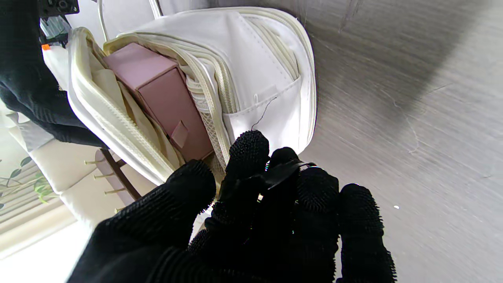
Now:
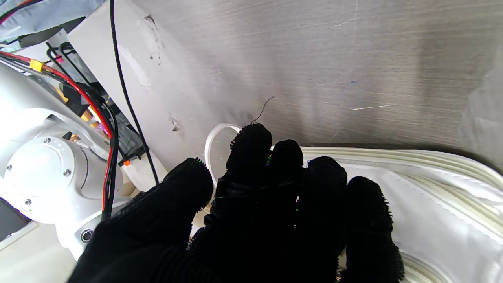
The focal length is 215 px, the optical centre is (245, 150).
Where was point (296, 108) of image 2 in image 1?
out of view
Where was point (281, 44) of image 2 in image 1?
out of view
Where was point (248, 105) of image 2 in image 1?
out of view
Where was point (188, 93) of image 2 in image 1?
out of view
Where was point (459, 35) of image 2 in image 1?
out of view
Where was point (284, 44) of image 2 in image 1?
out of view
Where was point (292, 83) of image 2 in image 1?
out of view
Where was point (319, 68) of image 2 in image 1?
out of view
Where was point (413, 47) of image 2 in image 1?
out of view
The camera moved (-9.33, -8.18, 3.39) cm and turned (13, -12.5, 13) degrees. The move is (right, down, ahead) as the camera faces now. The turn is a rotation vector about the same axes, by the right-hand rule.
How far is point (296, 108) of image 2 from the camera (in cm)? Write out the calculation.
Match in image 1: out of view, so can't triangulate
Estimated depth ≈ 21.6 cm
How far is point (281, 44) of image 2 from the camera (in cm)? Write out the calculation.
Match in image 1: out of view, so can't triangulate
Estimated depth ≈ 18.2 cm
